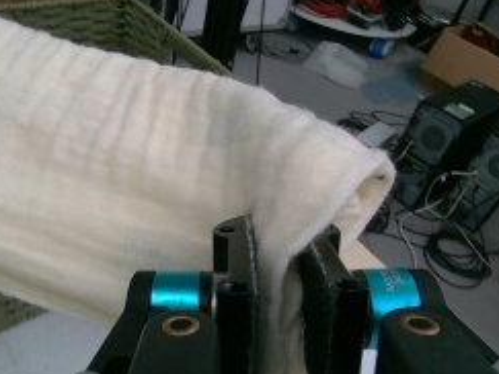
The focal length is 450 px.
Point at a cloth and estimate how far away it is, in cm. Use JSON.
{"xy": [46, 167], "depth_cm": 14.8}
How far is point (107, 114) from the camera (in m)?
0.160
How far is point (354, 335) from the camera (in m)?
0.077
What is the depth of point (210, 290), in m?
0.083
